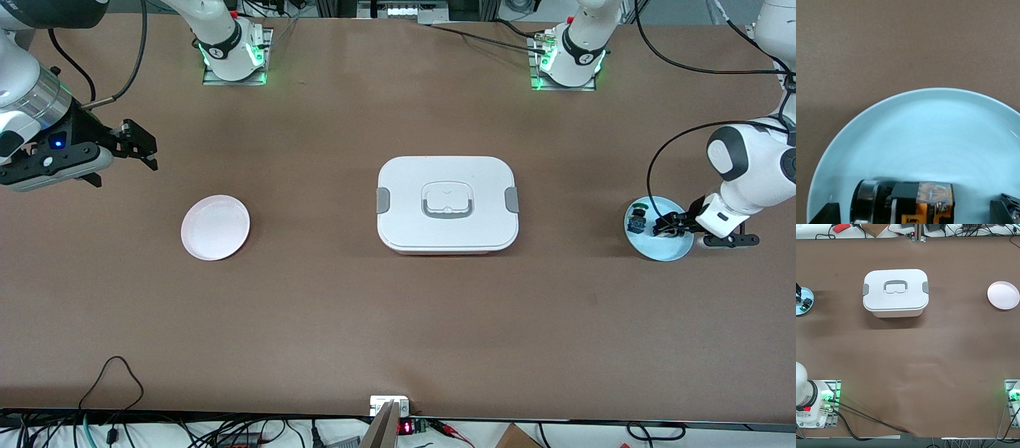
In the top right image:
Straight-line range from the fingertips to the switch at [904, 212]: 0.01 metres.
